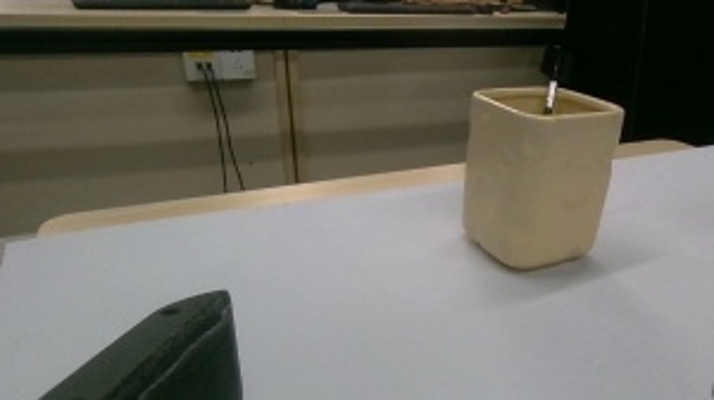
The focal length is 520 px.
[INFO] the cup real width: 3.7 inches.
